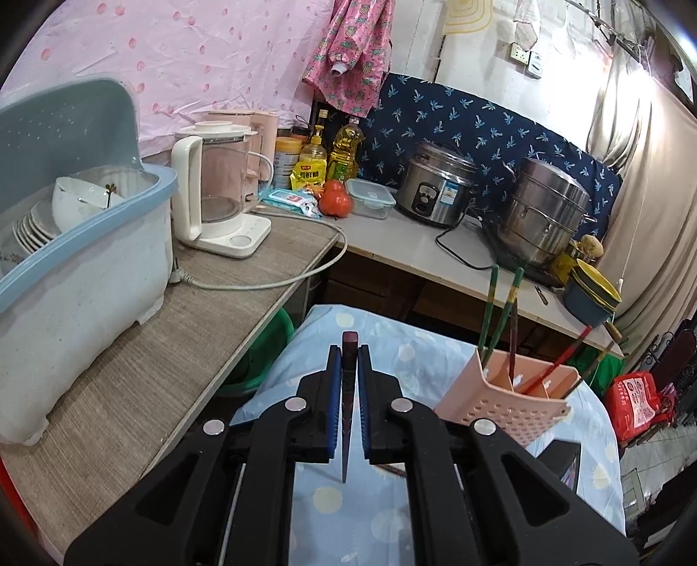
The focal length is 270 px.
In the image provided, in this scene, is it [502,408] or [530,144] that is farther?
[530,144]

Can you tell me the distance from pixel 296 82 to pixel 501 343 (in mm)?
1210

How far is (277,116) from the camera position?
0.46m

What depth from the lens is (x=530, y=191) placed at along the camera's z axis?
2.120 feet

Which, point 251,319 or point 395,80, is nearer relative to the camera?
point 251,319

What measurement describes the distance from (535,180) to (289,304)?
82.1 cm

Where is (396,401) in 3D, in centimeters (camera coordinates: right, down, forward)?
(1.5, 3.8, 7.9)

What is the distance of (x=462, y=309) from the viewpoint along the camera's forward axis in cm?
74.0

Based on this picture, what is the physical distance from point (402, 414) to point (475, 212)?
1.20 metres

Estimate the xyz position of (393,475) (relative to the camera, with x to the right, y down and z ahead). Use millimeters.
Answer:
(54, 234, 262)

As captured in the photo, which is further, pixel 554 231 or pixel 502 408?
pixel 554 231

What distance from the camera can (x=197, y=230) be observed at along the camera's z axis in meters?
0.40

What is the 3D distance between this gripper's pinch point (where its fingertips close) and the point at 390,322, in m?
0.36

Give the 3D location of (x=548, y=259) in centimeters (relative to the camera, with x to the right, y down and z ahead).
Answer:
(66.6, -7.7, 71.2)

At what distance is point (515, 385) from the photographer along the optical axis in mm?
294

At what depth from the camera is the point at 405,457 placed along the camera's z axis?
6.6 cm

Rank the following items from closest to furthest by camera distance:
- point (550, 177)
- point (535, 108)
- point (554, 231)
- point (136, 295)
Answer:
point (136, 295), point (550, 177), point (554, 231), point (535, 108)

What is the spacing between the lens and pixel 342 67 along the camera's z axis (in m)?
0.69

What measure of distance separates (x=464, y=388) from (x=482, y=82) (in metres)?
1.22

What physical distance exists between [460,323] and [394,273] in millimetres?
264

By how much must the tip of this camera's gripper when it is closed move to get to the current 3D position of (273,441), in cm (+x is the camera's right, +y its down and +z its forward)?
(-2.0, 0.8, -6.9)

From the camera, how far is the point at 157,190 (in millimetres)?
207

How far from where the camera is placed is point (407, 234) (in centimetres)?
76.3

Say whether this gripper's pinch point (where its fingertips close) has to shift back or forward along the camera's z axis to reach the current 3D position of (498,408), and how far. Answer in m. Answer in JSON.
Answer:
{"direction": "forward", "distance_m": 0.108}

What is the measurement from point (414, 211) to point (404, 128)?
41.7cm

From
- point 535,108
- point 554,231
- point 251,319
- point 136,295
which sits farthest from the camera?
point 535,108

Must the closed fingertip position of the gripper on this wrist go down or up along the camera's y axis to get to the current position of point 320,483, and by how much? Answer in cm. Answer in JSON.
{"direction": "down", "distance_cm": 19.2}
